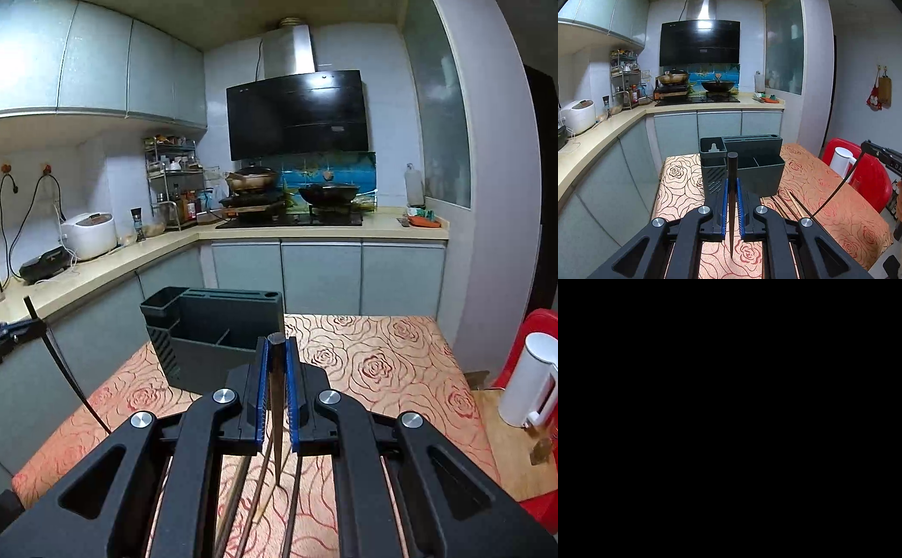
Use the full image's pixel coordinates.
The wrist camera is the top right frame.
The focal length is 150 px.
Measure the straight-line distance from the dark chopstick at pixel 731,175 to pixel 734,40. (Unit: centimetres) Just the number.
162.1
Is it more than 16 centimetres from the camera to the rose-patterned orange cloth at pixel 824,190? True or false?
True.
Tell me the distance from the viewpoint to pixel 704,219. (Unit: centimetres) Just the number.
6.6
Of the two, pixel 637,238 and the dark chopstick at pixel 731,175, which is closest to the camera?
pixel 637,238
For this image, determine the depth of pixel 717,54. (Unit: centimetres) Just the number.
134.4
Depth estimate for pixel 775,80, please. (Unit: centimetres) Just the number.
135.2
